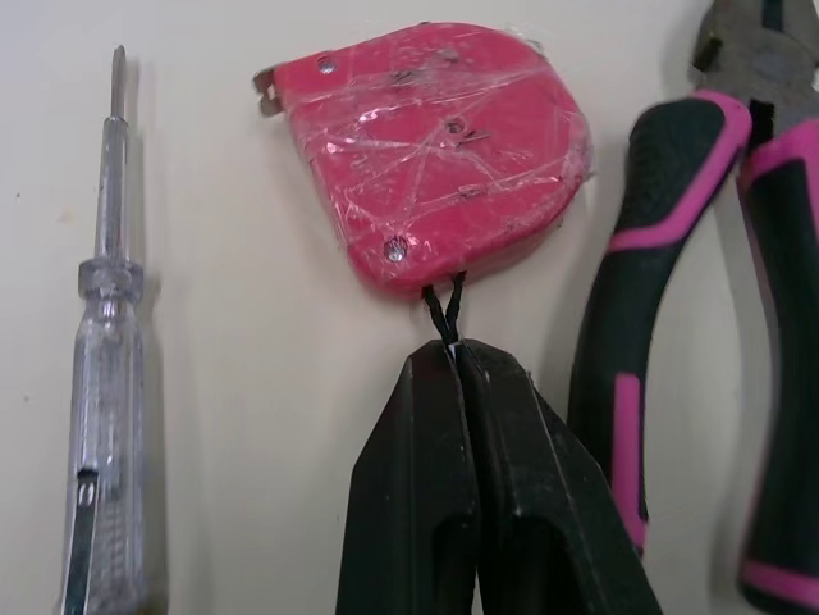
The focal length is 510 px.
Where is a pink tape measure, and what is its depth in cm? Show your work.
Pixel: (435, 154)
Opposite edges: (319, 193), (571, 95)
Apparent size = √((571 − 319)² + (193 − 95)²) = 270 px
Actual size ≈ 5.9 cm
Depth = focal length × actual size ÷ apparent size = 510 × 5.9 ÷ 270 = 11.1 cm
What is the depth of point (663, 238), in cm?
10.0
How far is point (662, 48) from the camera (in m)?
0.13
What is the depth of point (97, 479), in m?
0.09
